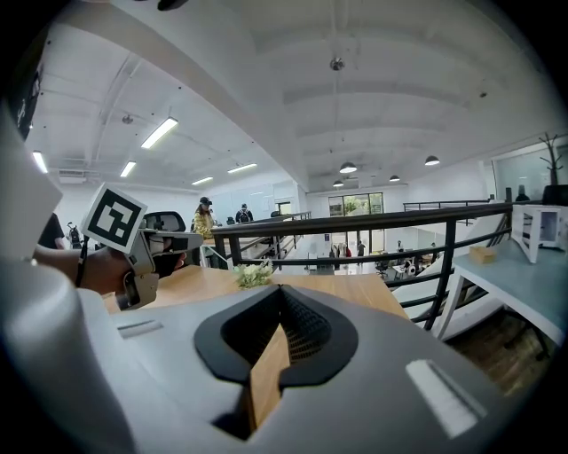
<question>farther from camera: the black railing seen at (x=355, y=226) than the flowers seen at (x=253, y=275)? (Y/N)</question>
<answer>Y.</answer>
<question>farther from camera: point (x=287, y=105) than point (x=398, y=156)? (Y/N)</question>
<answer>N.</answer>
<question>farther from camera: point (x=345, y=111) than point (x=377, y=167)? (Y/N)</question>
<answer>N.</answer>
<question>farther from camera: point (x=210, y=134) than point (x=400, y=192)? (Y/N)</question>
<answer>N.</answer>
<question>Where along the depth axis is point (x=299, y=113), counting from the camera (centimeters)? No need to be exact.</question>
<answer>297 cm.</answer>
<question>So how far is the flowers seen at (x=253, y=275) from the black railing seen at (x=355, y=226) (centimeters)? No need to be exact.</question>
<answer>55 cm.</answer>
